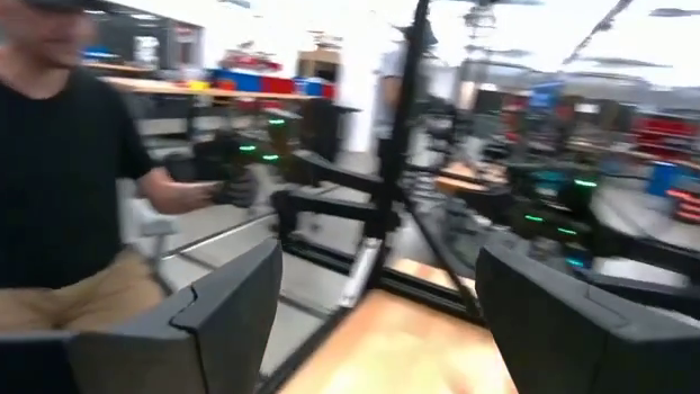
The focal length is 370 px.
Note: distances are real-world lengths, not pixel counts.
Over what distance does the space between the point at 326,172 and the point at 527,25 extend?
4.73 metres

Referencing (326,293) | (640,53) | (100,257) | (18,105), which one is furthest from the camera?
(640,53)

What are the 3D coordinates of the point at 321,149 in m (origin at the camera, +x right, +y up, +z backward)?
(-0.220, 0.367, -2.790)

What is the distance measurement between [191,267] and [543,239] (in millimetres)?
2131

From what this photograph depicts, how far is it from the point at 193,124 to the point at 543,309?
3.85 metres

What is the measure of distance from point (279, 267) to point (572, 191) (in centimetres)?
62.1

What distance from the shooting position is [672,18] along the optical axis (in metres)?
4.21

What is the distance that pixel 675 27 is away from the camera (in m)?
4.22

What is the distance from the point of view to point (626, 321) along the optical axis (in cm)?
6.1

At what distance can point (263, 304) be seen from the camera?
0.291ft

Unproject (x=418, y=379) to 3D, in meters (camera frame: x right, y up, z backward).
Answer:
(0.102, -0.274, -0.550)

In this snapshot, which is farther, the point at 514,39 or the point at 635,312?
the point at 514,39

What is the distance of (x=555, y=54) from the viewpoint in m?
4.52

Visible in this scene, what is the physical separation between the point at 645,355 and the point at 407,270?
814 mm

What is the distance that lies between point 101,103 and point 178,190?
273 mm

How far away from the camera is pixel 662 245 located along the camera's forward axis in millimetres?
608

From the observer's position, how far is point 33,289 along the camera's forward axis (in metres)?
0.82

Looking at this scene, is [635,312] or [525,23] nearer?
[635,312]

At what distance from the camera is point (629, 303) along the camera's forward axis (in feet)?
0.23

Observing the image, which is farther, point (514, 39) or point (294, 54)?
point (294, 54)

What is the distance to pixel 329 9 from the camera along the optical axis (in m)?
5.12

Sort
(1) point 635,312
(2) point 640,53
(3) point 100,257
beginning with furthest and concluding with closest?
(2) point 640,53, (3) point 100,257, (1) point 635,312

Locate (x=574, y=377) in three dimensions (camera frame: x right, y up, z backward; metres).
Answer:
(0.041, -0.033, -0.067)
